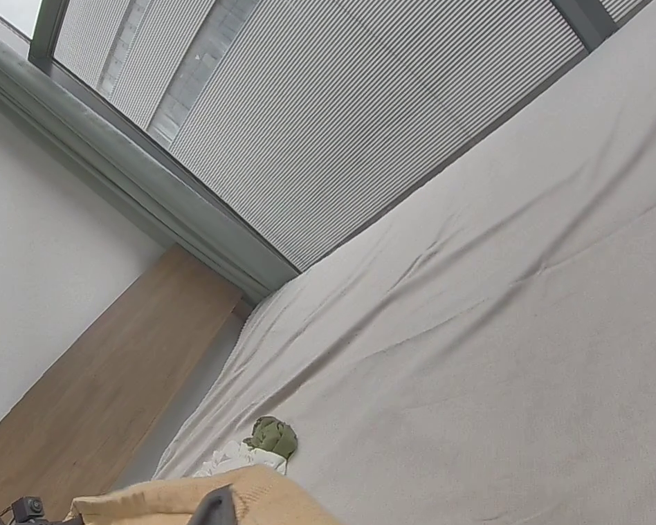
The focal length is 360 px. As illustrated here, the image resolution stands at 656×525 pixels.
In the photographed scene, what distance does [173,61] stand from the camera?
1239 millimetres

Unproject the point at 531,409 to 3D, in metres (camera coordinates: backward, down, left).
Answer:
(-0.339, 0.141, -0.216)

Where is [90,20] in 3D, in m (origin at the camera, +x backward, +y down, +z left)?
(-1.168, -1.083, 0.934)

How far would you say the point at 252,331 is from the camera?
4.333 feet

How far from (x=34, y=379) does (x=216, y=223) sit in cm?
90.7

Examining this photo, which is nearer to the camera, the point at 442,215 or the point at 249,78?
the point at 442,215

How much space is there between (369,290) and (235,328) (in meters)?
0.91

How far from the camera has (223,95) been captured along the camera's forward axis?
4.224ft

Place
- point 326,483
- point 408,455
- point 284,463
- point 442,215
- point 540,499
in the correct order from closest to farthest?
point 540,499 < point 408,455 < point 326,483 < point 284,463 < point 442,215

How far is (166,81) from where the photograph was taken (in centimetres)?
129.0

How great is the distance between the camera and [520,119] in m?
0.91

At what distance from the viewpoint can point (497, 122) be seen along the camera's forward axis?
112.6 cm

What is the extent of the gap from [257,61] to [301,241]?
0.73 m

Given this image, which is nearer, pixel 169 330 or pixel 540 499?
pixel 540 499

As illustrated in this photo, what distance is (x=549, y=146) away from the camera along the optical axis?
0.69m

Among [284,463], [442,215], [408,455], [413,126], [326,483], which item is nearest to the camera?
[408,455]

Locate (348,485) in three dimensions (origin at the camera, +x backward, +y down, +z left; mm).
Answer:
(-430, 293, -39)

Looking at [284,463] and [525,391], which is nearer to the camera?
[525,391]

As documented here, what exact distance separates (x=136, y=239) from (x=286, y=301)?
2.530ft

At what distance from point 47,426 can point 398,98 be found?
152.5 centimetres

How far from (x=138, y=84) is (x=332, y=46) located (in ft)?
2.72

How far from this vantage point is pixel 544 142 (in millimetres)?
718

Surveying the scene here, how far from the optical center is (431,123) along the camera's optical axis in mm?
1189
